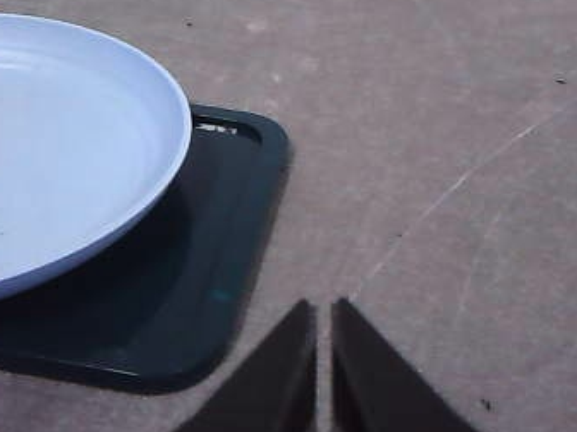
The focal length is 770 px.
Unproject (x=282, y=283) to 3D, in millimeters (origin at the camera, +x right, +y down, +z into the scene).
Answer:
(-2, 26, 300)

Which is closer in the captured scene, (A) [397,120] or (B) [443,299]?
(B) [443,299]

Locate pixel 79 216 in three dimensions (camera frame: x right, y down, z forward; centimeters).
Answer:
(-8.0, 0.0, 30.4)

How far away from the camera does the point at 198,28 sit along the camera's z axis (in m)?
0.466

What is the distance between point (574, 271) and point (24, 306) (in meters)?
0.213

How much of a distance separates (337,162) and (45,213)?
0.135 m

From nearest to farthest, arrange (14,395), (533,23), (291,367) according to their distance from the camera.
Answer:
1. (291,367)
2. (14,395)
3. (533,23)

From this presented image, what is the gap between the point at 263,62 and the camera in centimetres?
43.9

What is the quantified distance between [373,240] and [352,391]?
234 mm

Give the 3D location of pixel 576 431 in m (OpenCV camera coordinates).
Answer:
(0.094, 0.070, 0.259)

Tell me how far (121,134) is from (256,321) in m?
0.116

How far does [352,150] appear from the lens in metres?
0.376

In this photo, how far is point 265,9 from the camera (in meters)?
0.495

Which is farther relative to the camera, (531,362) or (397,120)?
(397,120)

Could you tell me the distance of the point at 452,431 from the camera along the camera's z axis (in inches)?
3.24

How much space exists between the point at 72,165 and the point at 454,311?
0.550ft

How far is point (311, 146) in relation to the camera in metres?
0.375

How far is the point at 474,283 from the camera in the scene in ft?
1.016

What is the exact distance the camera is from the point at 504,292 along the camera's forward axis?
12.11 inches

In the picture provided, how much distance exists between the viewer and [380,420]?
0.084 meters

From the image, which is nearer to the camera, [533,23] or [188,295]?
[188,295]

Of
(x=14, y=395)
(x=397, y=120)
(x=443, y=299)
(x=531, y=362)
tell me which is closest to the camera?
(x=14, y=395)

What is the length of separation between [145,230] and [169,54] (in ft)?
0.523
